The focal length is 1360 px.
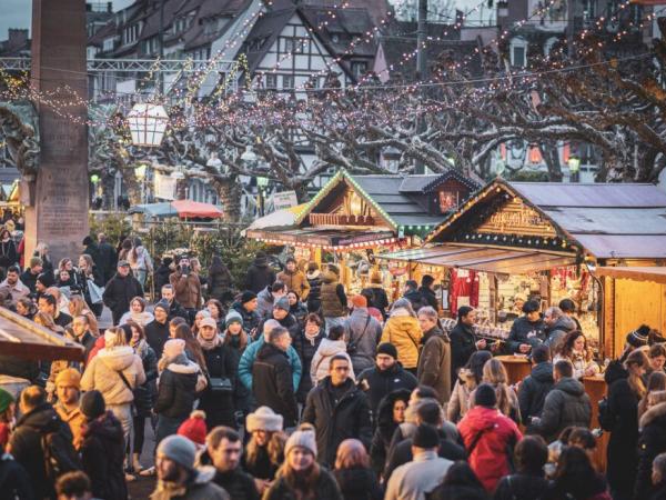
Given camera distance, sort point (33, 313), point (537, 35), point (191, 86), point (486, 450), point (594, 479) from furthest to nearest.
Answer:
point (537, 35), point (191, 86), point (33, 313), point (486, 450), point (594, 479)

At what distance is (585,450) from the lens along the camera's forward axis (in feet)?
27.7

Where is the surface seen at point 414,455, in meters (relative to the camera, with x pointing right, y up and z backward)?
(0.49, -1.24, -8.20)

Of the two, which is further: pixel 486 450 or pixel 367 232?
pixel 367 232

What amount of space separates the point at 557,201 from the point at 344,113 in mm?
24438

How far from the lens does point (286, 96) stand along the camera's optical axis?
227 feet

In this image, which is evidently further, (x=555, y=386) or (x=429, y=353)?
(x=429, y=353)

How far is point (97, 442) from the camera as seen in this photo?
371 inches

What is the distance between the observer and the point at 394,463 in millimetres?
8711

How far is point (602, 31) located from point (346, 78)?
22.5m

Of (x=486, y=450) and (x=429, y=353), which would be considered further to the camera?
(x=429, y=353)

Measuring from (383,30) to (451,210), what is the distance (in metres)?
54.0

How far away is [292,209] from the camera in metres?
31.0

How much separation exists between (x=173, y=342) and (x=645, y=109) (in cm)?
2126

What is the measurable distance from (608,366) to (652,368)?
1.57ft

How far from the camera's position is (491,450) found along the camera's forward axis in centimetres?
949

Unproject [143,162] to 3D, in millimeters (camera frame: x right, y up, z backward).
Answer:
(-7804, 3593, -56069)

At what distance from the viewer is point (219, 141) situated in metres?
55.7

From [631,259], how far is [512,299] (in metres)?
3.14

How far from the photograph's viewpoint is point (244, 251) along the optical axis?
29.8 m

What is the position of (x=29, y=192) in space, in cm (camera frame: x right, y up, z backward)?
(-650, 122, -2910)

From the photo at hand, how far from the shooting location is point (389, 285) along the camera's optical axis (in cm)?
2519

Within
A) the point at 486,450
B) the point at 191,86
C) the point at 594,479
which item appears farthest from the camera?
the point at 191,86
